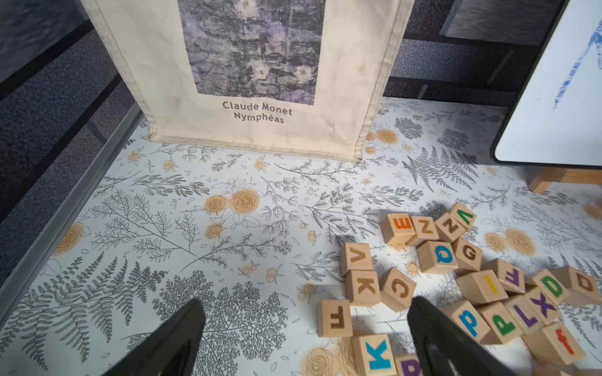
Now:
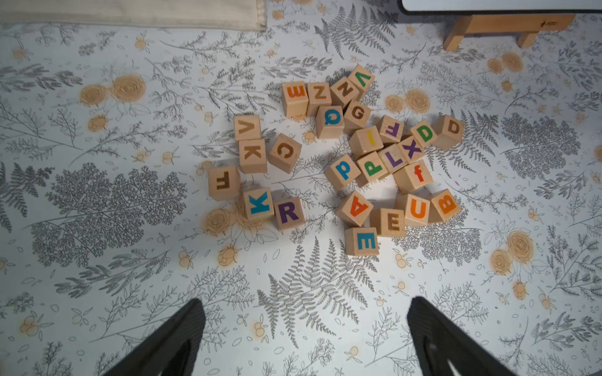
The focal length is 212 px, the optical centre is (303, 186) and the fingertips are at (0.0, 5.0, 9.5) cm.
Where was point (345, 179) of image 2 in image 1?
[473, 335]
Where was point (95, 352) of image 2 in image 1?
out of view
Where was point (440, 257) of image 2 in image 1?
out of view
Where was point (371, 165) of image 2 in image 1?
[500, 321]
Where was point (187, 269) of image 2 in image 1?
out of view
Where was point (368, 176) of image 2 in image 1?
[500, 336]
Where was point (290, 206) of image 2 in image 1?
[415, 367]
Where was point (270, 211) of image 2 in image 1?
[391, 369]
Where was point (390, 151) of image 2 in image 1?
[518, 304]
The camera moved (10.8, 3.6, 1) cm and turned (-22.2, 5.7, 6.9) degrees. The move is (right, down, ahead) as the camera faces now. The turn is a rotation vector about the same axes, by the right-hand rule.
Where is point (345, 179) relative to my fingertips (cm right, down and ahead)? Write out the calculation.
In image 1: (473, 335)
Lens distortion: small
Without the rotation = (473, 335) rotated by (22.2, -5.7, -6.9) degrees = (429, 214)
Disparity in x = 429 - 345 = 84 px
Pixels from centre = 429 - 303 = 126 px
Depth = (focal length · move right - pixels from centre · move ahead) / disparity = (212 · 10.8 - 126 · 1) / 84 = (2289.6 - 126) / 84 = 2163.6 / 84 = 25.8 cm
Right of the camera = (x - centre x) · depth / focal length = (345 - 303) · 25.8 / 212 = 5.1 cm
Down from the camera = (y - centre y) · depth / focal length = (179 - 186) · 25.8 / 212 = -0.9 cm
From the fingertips = (right, down, depth) - fingertips = (5.1, -0.9, 25.8) - (0.0, 5.0, 9.5) = (5.1, -5.9, 16.3) cm
Between the fingers? no
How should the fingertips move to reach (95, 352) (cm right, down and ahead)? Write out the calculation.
In image 1: out of view, so can't triangulate
Depth by eye ≈ 20.7 cm
Right of the camera ≈ -20.4 cm
Down from the camera ≈ 15.3 cm
From the fingertips = (right, down, depth) - fingertips = (-20.4, 15.3, 20.7) - (0.0, 5.0, 9.5) = (-20.4, 10.3, 11.2) cm
Between the fingers? no
